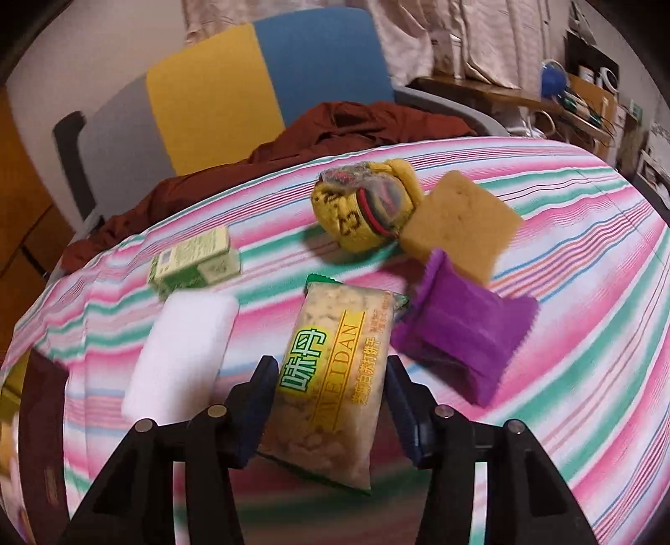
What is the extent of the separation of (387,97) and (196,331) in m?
0.879

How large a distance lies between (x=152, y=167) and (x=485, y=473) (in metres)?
0.986

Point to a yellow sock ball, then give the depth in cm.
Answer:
(360,214), 14.2 cm

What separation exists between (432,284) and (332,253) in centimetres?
9.1

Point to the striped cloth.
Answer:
[586,327]

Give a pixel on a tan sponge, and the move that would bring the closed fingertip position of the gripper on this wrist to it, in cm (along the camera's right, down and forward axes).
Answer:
[461, 222], offset (7.6, -7.7, 0.3)

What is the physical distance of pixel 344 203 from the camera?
0.479 ft

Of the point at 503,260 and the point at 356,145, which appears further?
the point at 356,145

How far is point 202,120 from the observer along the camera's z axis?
58.3cm

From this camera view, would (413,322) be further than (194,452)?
Yes

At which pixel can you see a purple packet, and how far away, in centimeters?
(461, 336), 10.3 centimeters

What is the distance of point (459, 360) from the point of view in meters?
0.102

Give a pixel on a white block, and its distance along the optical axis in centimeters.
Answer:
(180, 352), 13.1 centimeters

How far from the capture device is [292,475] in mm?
98

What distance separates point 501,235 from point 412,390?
10.8 cm

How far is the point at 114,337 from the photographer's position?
0.553 feet

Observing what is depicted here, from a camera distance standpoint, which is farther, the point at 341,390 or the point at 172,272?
the point at 172,272

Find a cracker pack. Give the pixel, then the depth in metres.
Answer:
[335, 377], 0.107 metres

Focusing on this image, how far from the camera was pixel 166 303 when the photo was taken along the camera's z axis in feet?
0.513

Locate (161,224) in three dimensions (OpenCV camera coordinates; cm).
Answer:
(-22.3, -9.1, 28.2)

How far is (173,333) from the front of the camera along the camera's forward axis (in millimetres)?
137

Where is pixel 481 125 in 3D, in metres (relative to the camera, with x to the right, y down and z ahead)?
(0.316, -0.344, 0.378)

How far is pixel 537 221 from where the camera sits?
0.554 feet
